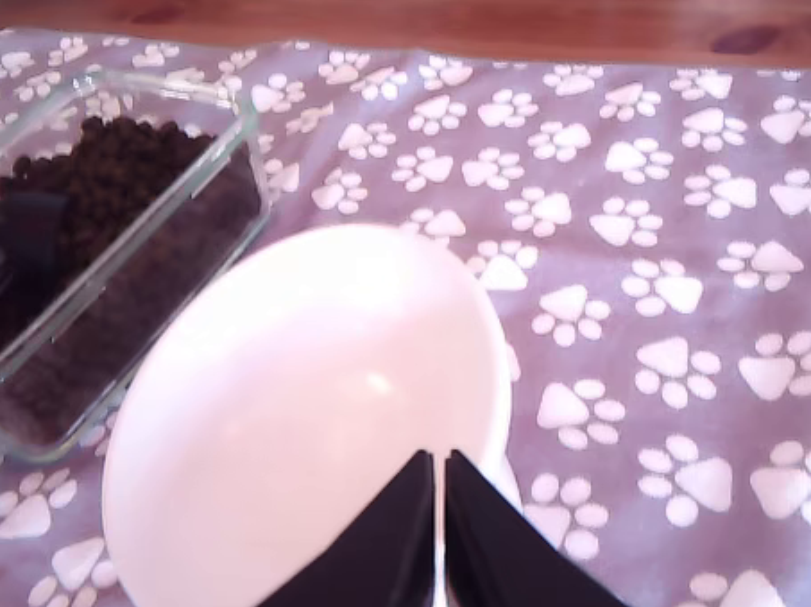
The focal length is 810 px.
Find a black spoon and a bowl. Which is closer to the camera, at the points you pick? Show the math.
Black spoon: pixel (17, 230), depth ≈ 34.0 cm
Bowl: pixel (344, 355), depth ≈ 27.0 cm
Comparison: 27.0 < 34.0
Closer: bowl
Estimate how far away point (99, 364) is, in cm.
32.1
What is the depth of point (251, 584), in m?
0.228
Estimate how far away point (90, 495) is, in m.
0.308
